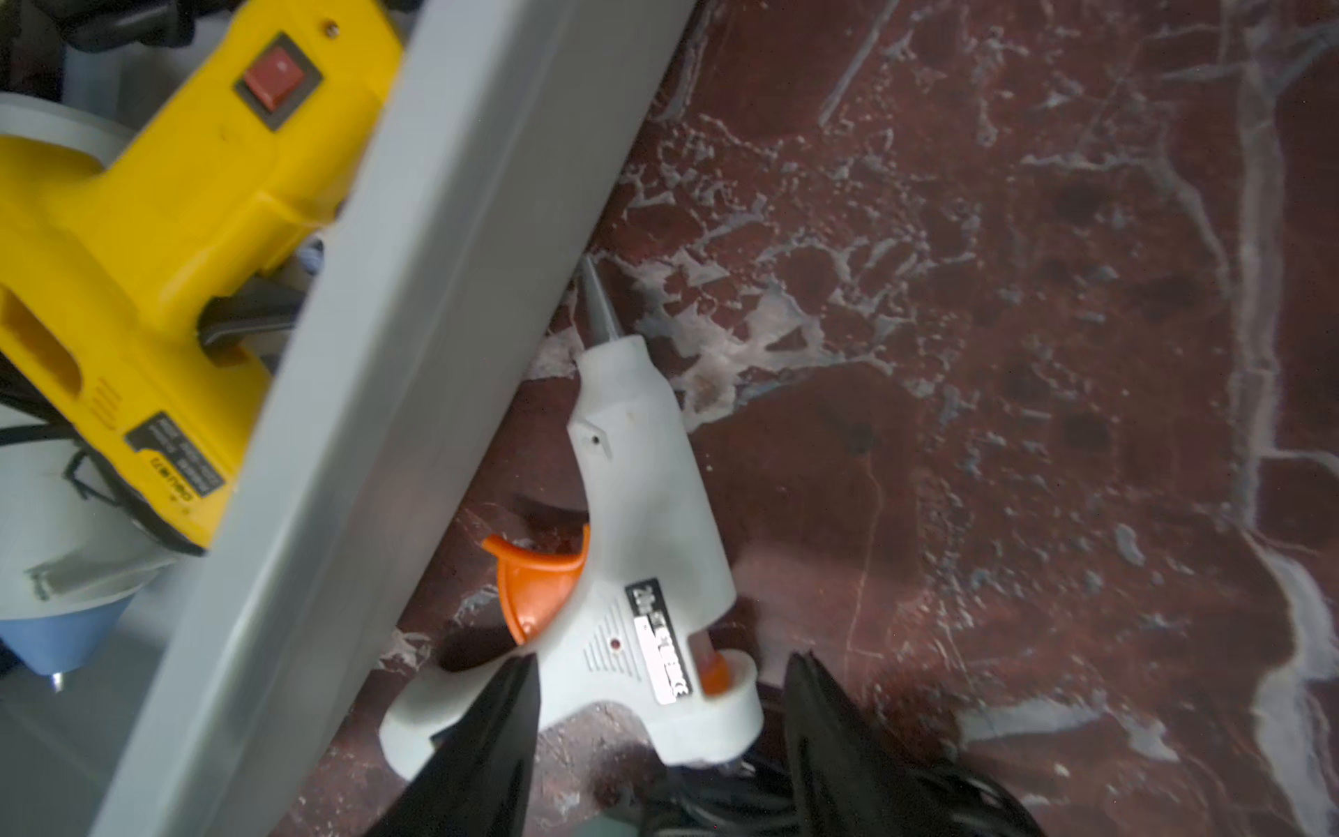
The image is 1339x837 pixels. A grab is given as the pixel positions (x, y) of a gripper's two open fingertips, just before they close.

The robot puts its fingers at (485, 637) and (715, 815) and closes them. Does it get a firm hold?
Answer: No

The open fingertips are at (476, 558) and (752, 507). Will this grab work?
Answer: Yes

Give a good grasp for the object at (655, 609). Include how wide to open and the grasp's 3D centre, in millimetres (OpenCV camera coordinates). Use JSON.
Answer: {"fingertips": [[469, 547], [743, 460]], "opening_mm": 89, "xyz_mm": [-18, 26, 138]}

